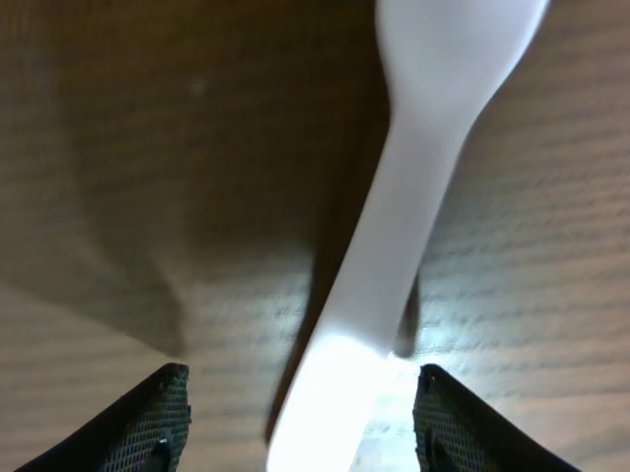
**Question:** The spoon seen at (453, 41): offset from the fingertips, in the hand frame (centimetres)?
**Answer:** The move is 2.7cm to the right, 7.1cm up and 0.5cm forward.

